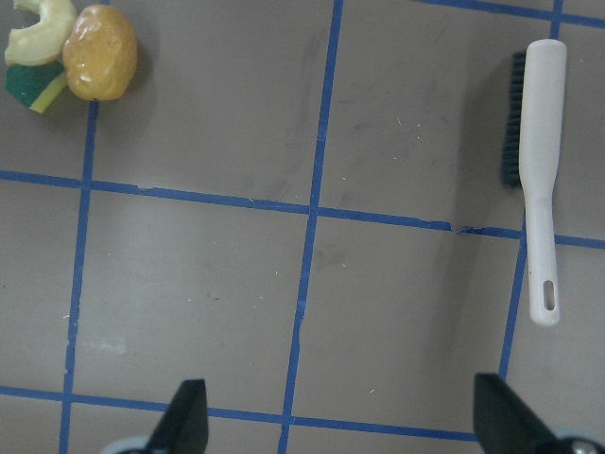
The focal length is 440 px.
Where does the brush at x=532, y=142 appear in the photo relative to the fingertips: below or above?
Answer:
above
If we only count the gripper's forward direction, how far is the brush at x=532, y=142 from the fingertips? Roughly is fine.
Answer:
28 cm
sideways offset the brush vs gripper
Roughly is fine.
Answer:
right: 21 cm
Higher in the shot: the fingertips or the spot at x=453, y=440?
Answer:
the fingertips
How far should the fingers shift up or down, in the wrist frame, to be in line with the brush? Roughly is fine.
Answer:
up: 11 cm
